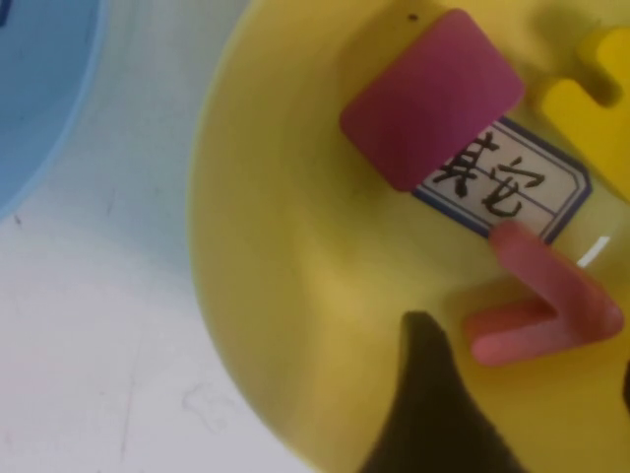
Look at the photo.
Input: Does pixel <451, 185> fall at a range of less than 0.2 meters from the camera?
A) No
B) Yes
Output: B
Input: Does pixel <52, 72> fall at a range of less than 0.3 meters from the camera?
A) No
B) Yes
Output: B
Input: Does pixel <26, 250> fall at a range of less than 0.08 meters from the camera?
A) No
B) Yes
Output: A
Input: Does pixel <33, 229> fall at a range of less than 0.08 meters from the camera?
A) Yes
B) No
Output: B
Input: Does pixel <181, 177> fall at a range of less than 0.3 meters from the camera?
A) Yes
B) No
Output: A
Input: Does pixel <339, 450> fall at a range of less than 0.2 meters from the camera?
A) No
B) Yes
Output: B
